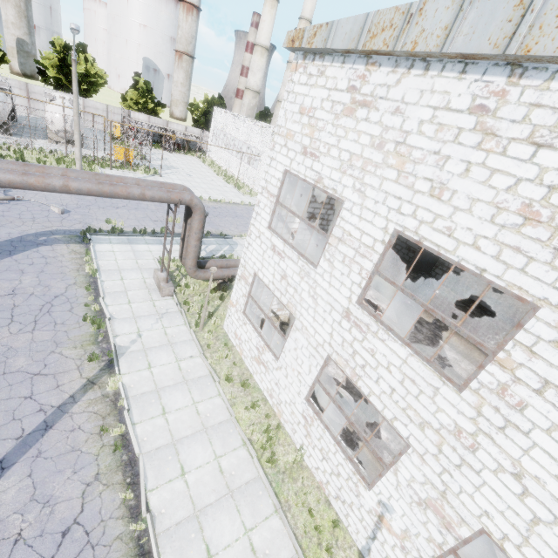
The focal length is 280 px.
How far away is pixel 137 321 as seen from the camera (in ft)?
40.2

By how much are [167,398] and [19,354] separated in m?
5.18

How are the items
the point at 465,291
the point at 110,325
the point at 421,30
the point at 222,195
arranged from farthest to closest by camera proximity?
the point at 222,195 > the point at 465,291 > the point at 110,325 > the point at 421,30

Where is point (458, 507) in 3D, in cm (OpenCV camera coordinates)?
(357, 456, 555)

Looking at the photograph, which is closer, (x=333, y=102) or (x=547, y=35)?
(x=547, y=35)

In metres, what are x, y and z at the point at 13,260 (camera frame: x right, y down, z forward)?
(-12.55, -0.89, 13.19)

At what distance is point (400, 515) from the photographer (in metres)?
6.58

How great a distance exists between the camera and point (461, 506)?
550 centimetres

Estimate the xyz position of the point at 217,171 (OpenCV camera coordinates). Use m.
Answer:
(-9.05, -15.86, 41.09)

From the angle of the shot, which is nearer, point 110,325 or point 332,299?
point 332,299

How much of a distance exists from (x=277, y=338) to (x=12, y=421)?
8919 millimetres

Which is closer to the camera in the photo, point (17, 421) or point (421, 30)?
point (421, 30)

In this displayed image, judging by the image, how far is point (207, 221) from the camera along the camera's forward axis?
80.2 feet

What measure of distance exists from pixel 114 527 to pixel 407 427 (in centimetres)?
726

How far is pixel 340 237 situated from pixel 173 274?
1145cm

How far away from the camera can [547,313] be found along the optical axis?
4328mm

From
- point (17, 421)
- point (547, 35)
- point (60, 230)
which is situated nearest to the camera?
point (547, 35)

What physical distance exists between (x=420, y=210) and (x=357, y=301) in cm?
261

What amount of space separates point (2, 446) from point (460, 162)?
12.6 m

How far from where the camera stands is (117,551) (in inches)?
248

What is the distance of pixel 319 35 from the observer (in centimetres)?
719

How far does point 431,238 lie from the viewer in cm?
563

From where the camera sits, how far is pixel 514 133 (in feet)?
14.8
